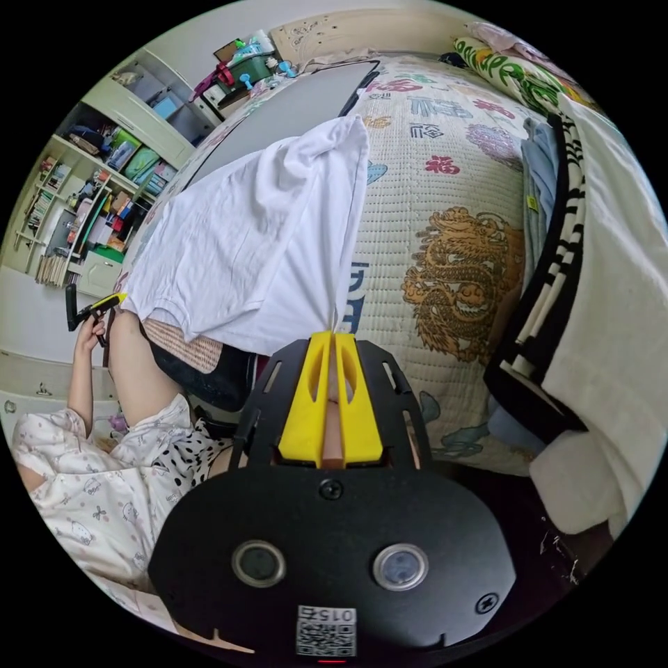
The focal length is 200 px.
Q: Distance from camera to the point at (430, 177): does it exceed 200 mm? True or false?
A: true
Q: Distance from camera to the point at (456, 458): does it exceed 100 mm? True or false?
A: true
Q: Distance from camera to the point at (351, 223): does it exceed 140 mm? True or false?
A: true
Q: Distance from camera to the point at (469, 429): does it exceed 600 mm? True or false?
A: false
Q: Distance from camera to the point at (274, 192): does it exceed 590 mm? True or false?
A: false
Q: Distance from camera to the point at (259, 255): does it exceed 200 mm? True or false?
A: true
